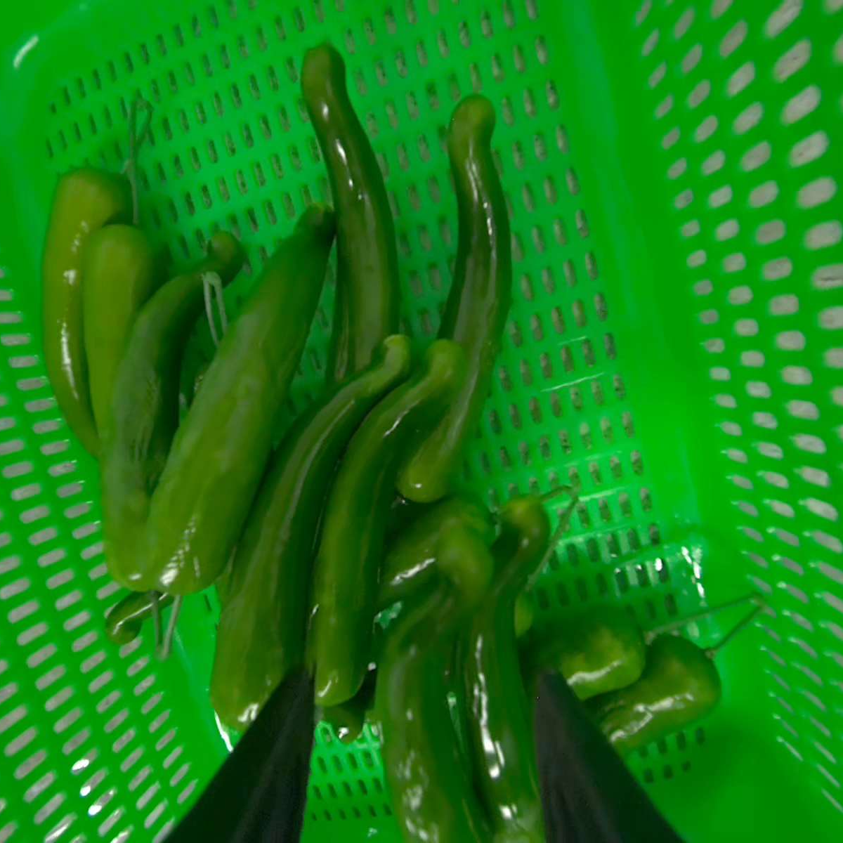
- Would a straight approach by the gripper come within 10 millimeters of the glossy slender green pepper at (346, 566)? True or false?
- False.
- Given that the green basket at (815, 364) won't move, must the curved pepper at (93, 203) go left or right to reach it?
- Right.
- In camera depth, does carrying the curved pepper at (93, 203) to the green basket at (815, 364) take it farther from the lens or closer to the lens?
- Closer.
